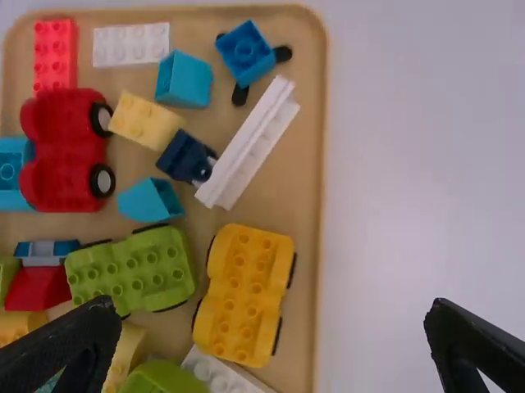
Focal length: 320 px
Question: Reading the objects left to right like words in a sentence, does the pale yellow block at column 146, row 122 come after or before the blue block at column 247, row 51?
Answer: before

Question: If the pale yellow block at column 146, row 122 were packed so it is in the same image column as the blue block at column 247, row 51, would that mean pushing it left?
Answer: no

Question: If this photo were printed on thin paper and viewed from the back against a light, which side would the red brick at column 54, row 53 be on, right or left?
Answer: right

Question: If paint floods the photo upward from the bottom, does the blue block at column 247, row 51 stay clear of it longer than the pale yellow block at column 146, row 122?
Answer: yes

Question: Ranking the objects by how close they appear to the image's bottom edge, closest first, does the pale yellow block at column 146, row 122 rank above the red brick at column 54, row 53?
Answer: yes

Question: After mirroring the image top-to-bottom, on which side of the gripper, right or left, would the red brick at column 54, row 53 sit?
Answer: left

